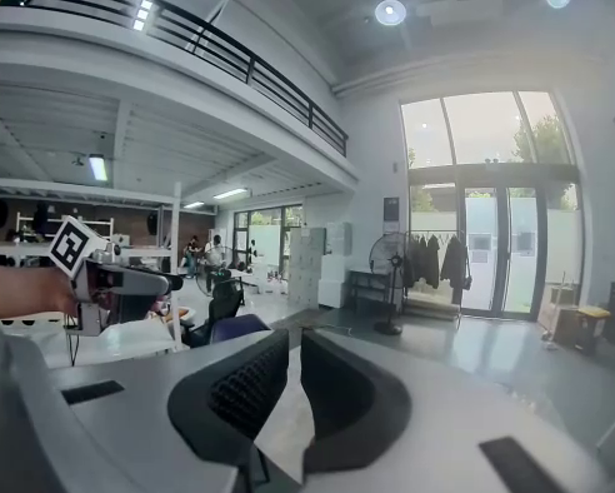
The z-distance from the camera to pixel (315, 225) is 14.9ft.
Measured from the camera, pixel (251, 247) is 18.3ft away.
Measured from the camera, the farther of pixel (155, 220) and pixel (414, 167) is pixel (414, 167).
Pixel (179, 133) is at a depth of 6.3ft.
